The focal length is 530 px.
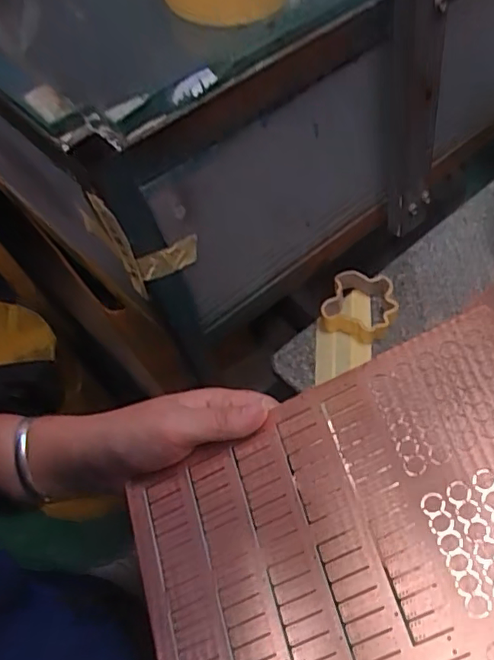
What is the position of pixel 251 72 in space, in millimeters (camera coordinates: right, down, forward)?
(12, -150, 412)

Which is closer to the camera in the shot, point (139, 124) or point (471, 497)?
point (471, 497)

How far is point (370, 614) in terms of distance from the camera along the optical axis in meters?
0.225

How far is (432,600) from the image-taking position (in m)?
0.215

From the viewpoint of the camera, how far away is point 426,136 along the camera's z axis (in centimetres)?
51.4

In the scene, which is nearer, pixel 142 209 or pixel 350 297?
pixel 142 209

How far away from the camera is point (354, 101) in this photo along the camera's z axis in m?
0.467

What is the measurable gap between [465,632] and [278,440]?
15.1 cm

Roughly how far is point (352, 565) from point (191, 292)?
281 mm

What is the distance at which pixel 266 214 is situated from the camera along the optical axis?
1.615 feet

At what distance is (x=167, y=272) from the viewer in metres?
0.441

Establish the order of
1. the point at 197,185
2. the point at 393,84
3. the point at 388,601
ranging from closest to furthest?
the point at 388,601, the point at 197,185, the point at 393,84

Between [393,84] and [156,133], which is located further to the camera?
[393,84]

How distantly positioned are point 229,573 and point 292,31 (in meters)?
0.352

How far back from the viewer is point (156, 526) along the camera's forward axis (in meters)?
0.313

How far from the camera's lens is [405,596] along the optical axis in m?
0.221

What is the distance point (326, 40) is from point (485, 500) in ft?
1.094

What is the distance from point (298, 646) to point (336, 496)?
0.080 meters

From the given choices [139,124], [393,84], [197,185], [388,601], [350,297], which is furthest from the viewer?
[350,297]

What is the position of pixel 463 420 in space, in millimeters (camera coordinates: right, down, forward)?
(113, 46, 265)

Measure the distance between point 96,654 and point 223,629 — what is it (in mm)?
139

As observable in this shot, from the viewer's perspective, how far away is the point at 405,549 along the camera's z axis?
23.6cm

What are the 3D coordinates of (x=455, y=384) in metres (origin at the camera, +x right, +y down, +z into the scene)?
(0.113, 0.029, 0.278)
